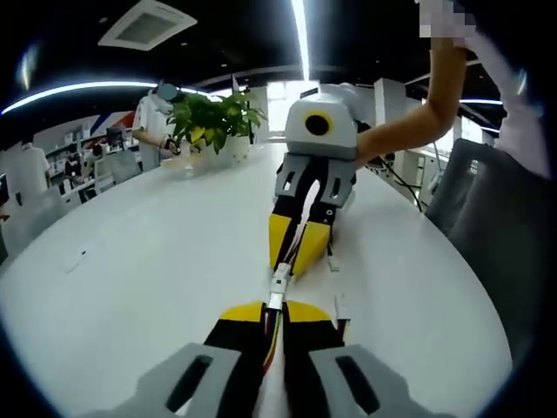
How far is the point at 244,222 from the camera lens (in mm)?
270

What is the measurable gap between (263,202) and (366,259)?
0.695ft

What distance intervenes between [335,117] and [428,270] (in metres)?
0.190

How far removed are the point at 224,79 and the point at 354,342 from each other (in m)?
6.048

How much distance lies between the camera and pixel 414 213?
0.879 ft

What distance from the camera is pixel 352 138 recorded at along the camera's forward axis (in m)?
0.157

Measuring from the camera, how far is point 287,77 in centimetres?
432.9

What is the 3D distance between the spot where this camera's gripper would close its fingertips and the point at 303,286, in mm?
42

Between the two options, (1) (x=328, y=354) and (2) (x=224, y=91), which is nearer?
(1) (x=328, y=354)

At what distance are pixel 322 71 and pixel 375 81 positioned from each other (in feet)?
5.236

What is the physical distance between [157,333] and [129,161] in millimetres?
2910

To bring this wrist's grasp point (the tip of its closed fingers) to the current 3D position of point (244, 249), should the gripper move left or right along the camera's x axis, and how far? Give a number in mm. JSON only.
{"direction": "left", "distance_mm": 35}

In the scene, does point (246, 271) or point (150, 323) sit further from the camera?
point (246, 271)

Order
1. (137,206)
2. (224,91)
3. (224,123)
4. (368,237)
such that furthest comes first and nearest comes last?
(224,91), (224,123), (137,206), (368,237)

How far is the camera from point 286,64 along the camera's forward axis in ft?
12.034

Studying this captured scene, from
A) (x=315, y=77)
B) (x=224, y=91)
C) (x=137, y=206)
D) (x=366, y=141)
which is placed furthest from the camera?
(x=224, y=91)

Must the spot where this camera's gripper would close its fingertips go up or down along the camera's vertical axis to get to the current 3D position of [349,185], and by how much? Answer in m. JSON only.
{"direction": "up", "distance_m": 0.081}

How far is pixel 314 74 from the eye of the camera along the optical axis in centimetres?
401.8

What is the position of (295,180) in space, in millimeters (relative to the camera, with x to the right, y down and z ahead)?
(18, -35, 183)

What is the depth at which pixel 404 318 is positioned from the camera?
106 millimetres

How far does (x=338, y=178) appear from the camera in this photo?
0.176 metres

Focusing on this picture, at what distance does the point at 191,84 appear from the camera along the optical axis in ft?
13.264

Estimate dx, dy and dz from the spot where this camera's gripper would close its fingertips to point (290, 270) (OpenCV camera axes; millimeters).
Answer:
(13, -5, 23)

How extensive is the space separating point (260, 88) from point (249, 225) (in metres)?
5.776

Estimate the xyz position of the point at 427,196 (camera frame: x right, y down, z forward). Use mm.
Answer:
(2664, -343, 2433)

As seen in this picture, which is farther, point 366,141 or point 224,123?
point 224,123

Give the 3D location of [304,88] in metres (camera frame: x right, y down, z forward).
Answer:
(0.786, -3.726, 4.406)
